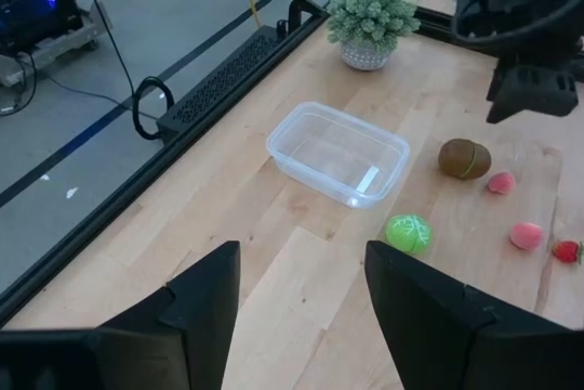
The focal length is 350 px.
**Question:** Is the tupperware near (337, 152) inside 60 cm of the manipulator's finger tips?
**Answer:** yes

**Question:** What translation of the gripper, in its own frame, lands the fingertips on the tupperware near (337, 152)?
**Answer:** right: 8.4 cm, then down: 5.9 cm, then forward: 42.1 cm

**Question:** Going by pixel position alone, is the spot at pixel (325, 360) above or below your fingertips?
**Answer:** below

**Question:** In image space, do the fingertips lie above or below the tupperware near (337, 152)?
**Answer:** below

